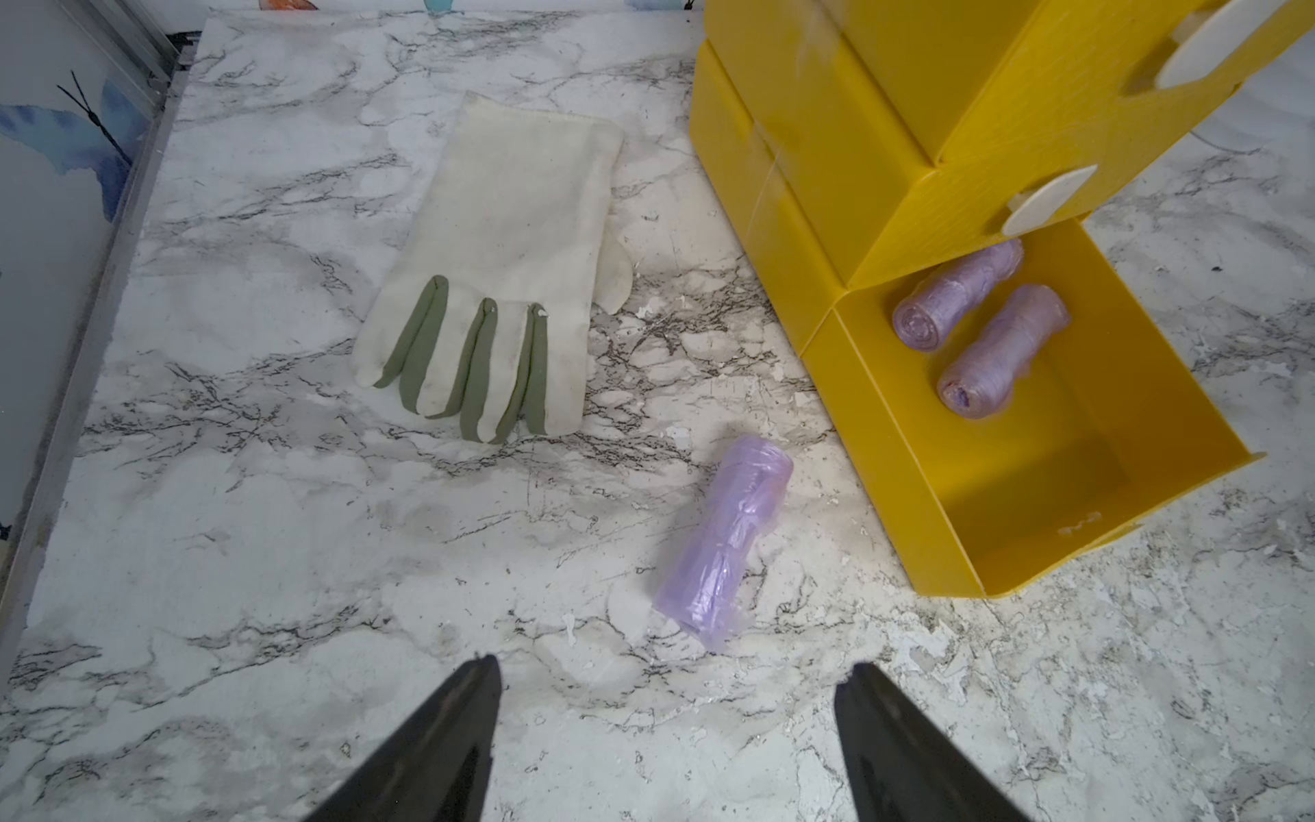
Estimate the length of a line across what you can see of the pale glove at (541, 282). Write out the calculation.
Real size ≈ 15.4 cm
Edges: (410, 233), (614, 310)
Size in pixels = √((614 − 410)² + (310 − 233)²) = 218 px
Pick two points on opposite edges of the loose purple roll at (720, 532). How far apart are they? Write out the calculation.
Real size ≈ 10.6 cm
Edges: (687, 631), (754, 435)
Size in pixels = √((754 − 687)² + (631 − 435)²) = 207 px
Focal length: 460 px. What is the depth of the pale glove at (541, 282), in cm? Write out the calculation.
Depth = focal length × real size / size in pixels = 460 × 15.4 / 218 = 32.5 cm
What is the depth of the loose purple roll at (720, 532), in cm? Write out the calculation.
Depth = focal length × real size / size in pixels = 460 × 10.6 / 207 = 23.6 cm
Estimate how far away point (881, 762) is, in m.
0.073
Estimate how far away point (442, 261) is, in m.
0.317
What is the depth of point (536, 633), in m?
0.254
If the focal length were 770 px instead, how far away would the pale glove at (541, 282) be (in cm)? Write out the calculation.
Depth = focal length × real size / size in pixels = 770 × 15.4 / 218 = 54.4 cm
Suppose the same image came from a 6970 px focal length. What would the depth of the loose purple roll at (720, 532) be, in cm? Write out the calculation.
Depth = focal length × real size / size in pixels = 6970 × 10.6 / 207 = 356.9 cm
